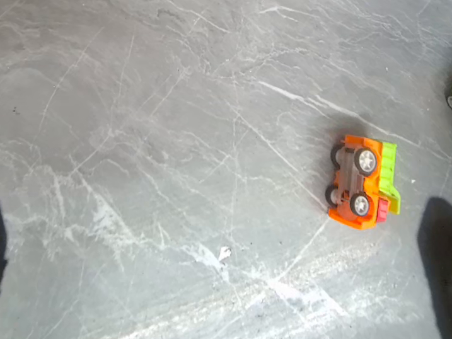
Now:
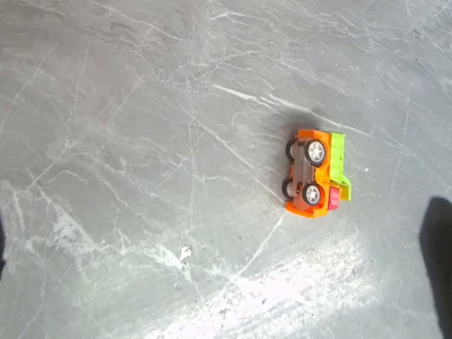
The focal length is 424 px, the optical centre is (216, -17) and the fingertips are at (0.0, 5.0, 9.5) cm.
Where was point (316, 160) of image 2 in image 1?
[367, 170]
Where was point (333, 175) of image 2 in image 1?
[382, 186]
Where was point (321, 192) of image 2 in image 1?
[370, 203]
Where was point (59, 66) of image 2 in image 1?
[104, 51]
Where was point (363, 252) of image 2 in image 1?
[405, 266]
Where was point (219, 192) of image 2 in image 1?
[261, 193]
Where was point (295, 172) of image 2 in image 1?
[342, 179]
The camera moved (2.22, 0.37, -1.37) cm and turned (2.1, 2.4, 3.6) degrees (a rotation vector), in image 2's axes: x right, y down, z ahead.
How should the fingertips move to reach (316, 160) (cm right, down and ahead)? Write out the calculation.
Same point in image 1: (367, 170)
Lens distortion: small
Without the rotation = (367, 170) rotated by (-2.1, -2.4, -3.6) degrees = (361, 177)
Shift in x = 361 - 316 = 45 px
Pixels from centre = 361 - 216 = 145 px
Depth = (focal length × move right - pixels from centre × move ahead) / shift = (424 × 2.22 - 145 × (-1.37)) / 45 = (941.28 - (-198.65)) / 45 = 1139.93 / 45 = 25.3 cm
Right of the camera ≈ 6.0 cm
Down from the camera ≈ 9.9 cm
From the fingertips = (right, down, depth) - fingertips = (6.0, 9.9, 25.3) - (0.0, 5.0, 9.5) = (6.0, 4.9, 15.8) cm
Is that point where the fingertips would close? no
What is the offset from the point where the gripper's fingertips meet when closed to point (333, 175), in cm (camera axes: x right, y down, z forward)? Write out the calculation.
Same point in image 1: (382, 186)
Lens distortion: small
Without the rotation = (382, 186) rotated by (-2.1, -2.4, -3.6) degrees = (377, 192)
Shift in x = 377 - 333 = 44 px
Pixels from centre = 377 - 216 = 161 px
Depth = (focal length × move right - pixels from centre × move ahead) / shift = (424 × 2.22 - 161 × (-1.37)) / 44 = (941.28 - (-220.57)) / 44 = 1161.85 / 44 = 26.4 cm
Right of the camera ≈ 7.3 cm
Down from the camera ≈ 11.2 cm
From the fingertips = (right, down, depth) - fingertips = (7.3, 11.2, 26.4) - (0.0, 5.0, 9.5) = (7.3, 6.2, 16.9) cm
Is that point where the fingertips would close? no
